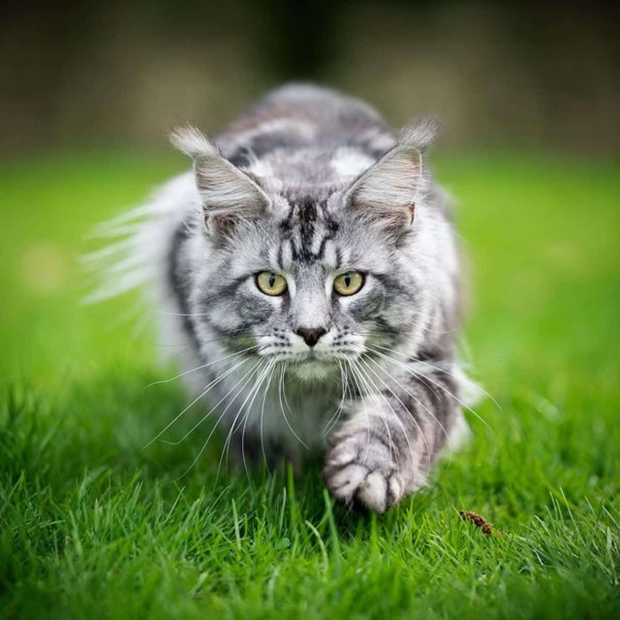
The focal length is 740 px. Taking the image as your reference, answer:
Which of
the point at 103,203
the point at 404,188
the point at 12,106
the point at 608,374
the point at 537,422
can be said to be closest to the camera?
the point at 404,188

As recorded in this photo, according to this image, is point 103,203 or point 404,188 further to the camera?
point 103,203

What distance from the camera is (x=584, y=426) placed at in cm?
310

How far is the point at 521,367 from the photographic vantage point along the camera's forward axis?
3.95m

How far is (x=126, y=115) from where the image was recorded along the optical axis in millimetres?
12242

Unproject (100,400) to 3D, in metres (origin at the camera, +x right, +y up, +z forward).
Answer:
(-0.95, -0.41, 3.36)

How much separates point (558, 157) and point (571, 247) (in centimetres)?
525

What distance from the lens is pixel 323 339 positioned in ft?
7.16

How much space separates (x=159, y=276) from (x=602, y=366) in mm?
2510

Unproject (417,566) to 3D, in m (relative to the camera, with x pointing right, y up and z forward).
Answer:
(0.30, -0.71, 2.05)

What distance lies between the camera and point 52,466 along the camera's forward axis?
257 centimetres

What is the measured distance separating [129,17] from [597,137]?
26.2 ft

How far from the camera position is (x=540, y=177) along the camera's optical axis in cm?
995

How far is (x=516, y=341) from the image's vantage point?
14.8 feet

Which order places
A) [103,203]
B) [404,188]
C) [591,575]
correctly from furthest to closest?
[103,203] > [404,188] > [591,575]

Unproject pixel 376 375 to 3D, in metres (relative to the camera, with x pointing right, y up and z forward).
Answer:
(0.22, -0.21, 2.44)

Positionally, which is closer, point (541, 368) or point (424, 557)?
point (424, 557)

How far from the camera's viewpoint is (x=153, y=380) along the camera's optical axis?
12.2 feet

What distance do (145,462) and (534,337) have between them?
2.78 metres

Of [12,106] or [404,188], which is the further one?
[12,106]

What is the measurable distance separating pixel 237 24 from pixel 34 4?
319cm

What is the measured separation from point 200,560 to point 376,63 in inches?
459

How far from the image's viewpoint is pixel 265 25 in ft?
40.8
